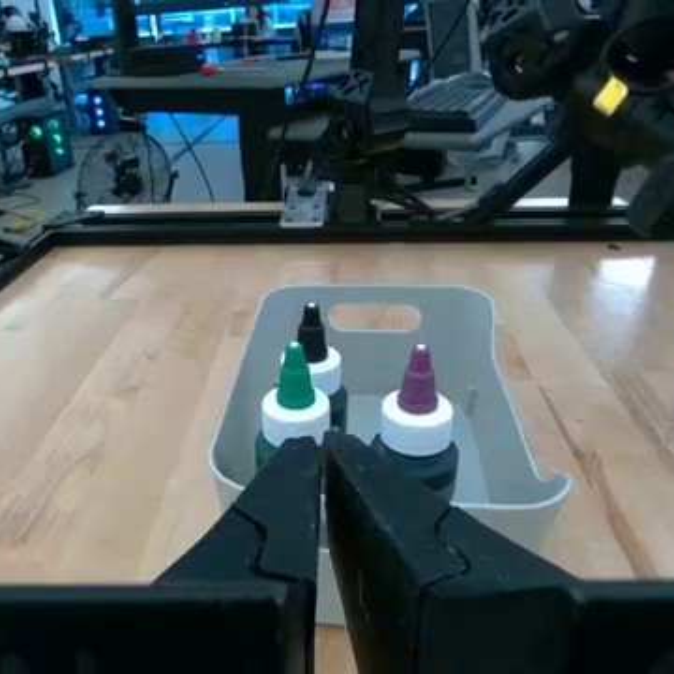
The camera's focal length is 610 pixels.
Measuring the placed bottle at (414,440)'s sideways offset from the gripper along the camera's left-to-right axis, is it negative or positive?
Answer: positive
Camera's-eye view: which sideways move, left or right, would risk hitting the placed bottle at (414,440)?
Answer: right
